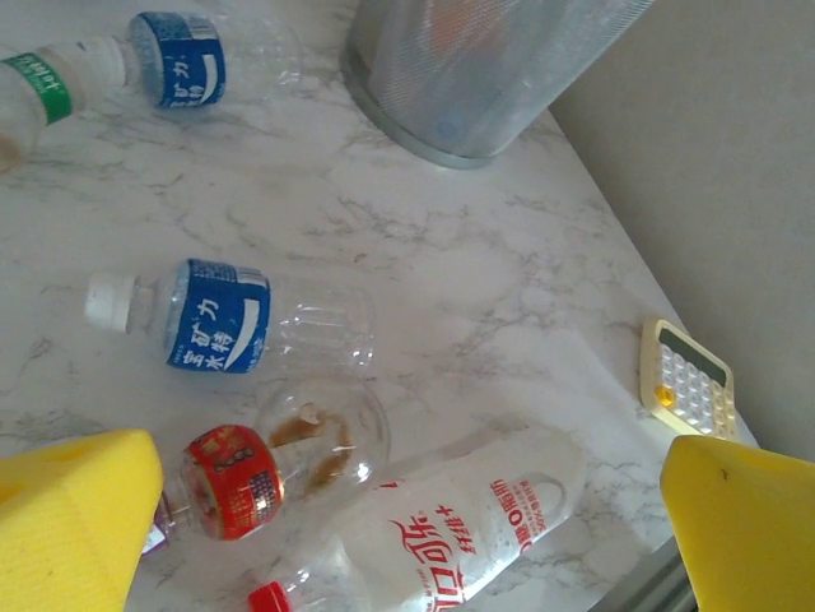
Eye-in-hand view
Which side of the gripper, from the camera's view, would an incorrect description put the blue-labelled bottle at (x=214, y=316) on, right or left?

right

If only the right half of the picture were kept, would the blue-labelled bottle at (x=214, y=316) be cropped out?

yes

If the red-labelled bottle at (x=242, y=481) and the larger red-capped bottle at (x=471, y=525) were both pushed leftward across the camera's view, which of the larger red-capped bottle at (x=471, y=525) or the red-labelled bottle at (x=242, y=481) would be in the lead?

the red-labelled bottle

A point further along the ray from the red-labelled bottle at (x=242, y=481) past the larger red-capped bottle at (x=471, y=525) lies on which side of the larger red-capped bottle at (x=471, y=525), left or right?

right

